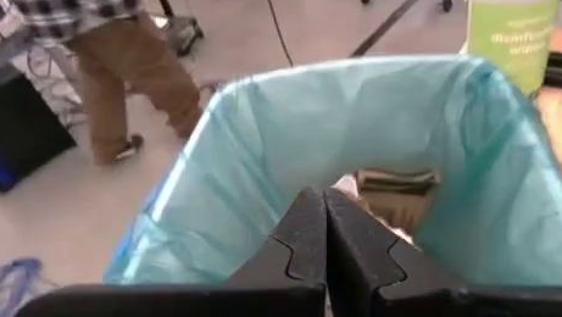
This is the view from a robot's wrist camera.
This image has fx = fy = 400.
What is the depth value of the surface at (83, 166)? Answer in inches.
Roughly 82.7 in.
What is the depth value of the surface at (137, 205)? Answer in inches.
Roughly 70.5 in.
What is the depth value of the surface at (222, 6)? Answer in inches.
Roughly 132.7 in.
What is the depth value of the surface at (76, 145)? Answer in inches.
Roughly 89.2 in.
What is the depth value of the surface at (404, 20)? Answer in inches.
Roughly 95.8 in.
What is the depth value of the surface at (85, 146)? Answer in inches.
Roughly 87.9 in.
